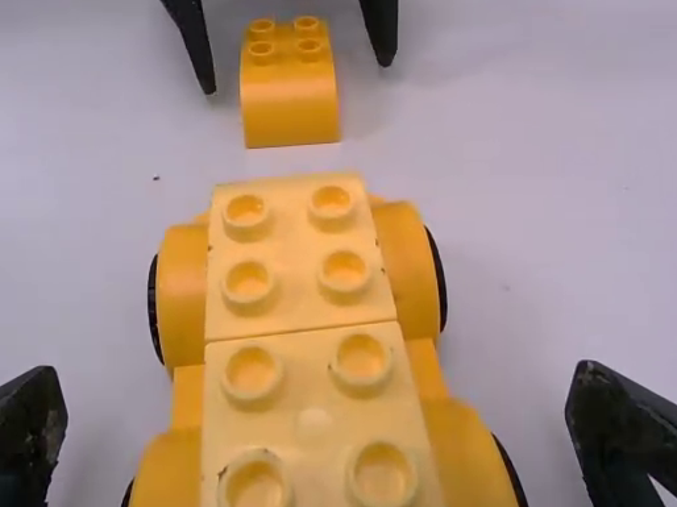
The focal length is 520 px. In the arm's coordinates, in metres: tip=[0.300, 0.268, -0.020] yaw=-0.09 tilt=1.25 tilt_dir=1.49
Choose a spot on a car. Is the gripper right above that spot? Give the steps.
Car: at (300, 318)
Spot straight below the gripper: (317, 392)
Offset right in the image ~ -0.002 m
Offset up in the image ~ 0.005 m
Image right, in the arm's axes = (cos(yaw), sin(yaw)) = (cos(-0.09), sin(-0.09)) = (0.996, -0.090)
Image up, in the arm's axes = (-sin(yaw), cos(yaw)) = (0.090, 0.996)
Move = offset right * image right + offset up * image up = -0.002 * (0.996, -0.090) + 0.005 * (0.090, 0.996) = (-0.002, 0.005) m
New position = tip + move = (0.300, 0.268) + (-0.002, 0.005) = (0.298, 0.273) m
Distance to move = sqrt((-0.002)**2 + 0.005**2) = 0.005 m
Lined up (within 0.02 m)? 0.005 < 0.02, so yes
